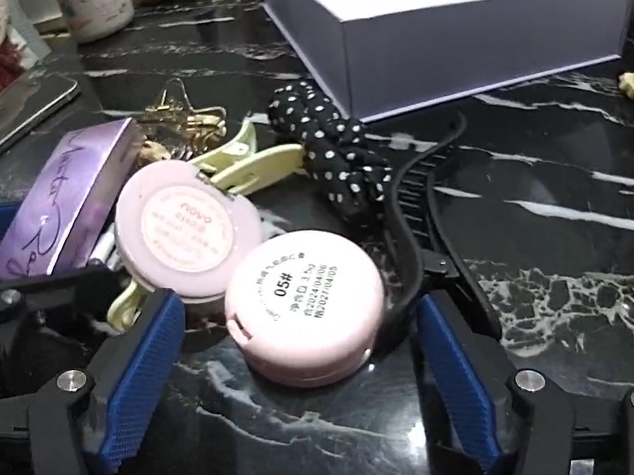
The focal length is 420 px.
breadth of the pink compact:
4.8 centimeters
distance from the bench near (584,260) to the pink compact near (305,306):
11.0 centimeters
